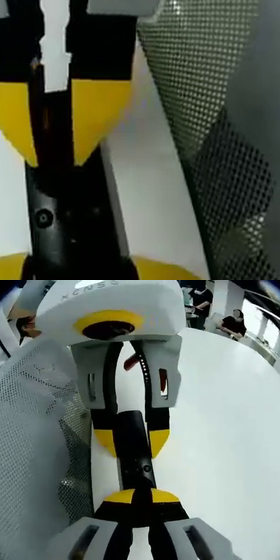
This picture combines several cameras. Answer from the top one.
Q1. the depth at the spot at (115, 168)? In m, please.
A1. I'd estimate 0.161 meters.

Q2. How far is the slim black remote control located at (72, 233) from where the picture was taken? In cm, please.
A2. Roughly 12.4 centimeters from the viewpoint.

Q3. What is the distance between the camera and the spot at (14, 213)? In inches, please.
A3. About 5.5 inches.

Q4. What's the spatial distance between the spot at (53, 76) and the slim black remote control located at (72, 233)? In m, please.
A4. Straight line: 0.105 meters.

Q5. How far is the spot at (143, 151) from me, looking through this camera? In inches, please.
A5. It's 6.6 inches away.

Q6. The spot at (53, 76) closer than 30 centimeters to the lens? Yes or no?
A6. yes

